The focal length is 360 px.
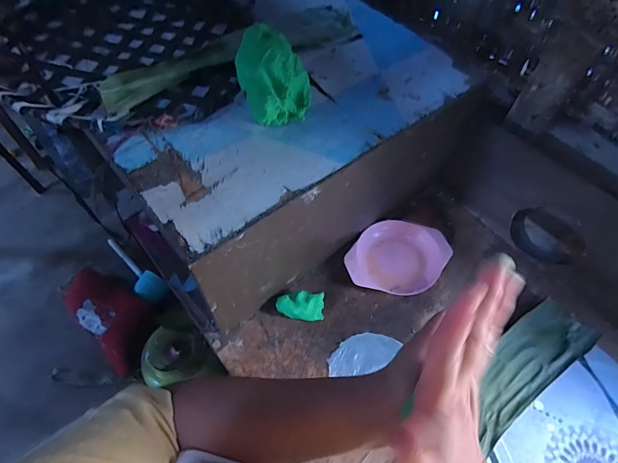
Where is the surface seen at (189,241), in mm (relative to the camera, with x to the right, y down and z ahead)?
(-129, 13, 382)

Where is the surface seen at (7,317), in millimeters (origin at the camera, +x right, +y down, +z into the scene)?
(-1251, 358, 1421)

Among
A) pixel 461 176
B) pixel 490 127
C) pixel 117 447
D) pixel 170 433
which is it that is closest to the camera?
pixel 117 447

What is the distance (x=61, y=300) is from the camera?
1.31 metres

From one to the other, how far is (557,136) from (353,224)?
1.203ft

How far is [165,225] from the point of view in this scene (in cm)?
39.7

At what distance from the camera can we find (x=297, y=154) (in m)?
0.47

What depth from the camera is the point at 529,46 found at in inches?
27.22

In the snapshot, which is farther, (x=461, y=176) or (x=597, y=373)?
(x=461, y=176)

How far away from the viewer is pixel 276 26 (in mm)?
598

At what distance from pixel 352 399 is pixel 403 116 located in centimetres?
38.8

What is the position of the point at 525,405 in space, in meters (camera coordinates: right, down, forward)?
(0.321, 0.261, 0.528)

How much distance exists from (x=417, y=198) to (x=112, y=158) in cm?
54.5

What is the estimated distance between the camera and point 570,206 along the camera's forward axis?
24.24 inches

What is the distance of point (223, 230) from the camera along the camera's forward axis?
39.4cm

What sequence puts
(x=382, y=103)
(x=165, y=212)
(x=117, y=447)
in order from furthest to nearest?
(x=382, y=103) → (x=165, y=212) → (x=117, y=447)

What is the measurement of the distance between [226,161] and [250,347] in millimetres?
287

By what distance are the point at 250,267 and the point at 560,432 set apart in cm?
50.6

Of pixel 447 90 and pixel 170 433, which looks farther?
pixel 447 90

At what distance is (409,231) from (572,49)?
0.33 metres

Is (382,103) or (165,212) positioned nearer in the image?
(165,212)

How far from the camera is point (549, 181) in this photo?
611mm

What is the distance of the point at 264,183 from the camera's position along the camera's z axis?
43.3 centimetres
